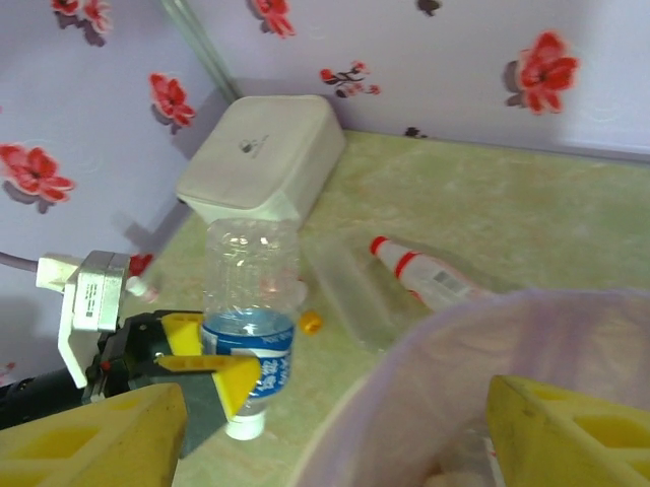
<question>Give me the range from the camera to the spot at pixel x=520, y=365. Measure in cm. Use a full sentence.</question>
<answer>Relative to the camera, the spot at pixel x=520, y=365 sits at a depth of 22.7 cm.</answer>
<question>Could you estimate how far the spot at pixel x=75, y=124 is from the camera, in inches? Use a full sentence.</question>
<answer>The estimated depth of the spot at pixel x=75, y=124 from the camera is 25.5 in.</answer>
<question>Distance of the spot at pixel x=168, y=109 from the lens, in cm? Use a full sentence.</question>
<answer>The spot at pixel x=168, y=109 has a depth from the camera of 76.7 cm.</answer>
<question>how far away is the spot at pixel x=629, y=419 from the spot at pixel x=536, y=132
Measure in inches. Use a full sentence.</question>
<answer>A straight line from the spot at pixel x=536, y=132 to the spot at pixel x=629, y=419 would be 23.4 in long.</answer>
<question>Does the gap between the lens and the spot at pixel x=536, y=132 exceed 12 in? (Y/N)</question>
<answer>Y</answer>
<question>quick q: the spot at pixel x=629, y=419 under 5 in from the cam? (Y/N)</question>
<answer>Y</answer>
